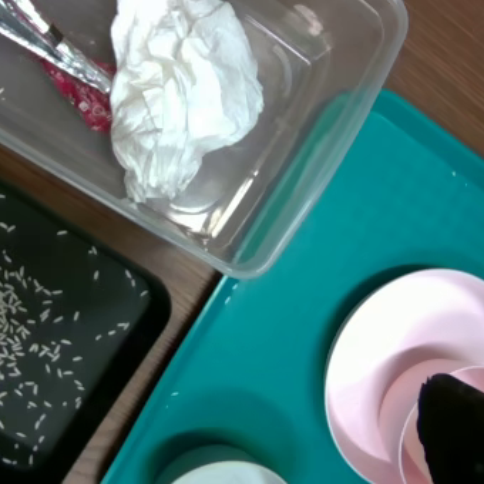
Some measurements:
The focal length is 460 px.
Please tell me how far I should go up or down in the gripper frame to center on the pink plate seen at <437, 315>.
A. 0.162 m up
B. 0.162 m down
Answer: B
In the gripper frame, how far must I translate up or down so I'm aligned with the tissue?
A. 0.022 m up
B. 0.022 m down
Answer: A
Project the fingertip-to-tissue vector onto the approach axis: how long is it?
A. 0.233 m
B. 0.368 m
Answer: A
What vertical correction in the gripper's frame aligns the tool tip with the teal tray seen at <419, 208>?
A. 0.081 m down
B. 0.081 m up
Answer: A
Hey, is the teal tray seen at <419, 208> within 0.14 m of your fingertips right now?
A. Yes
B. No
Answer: B
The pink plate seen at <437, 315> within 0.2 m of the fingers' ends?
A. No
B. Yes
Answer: A
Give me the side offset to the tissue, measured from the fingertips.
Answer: 0.010 m left.
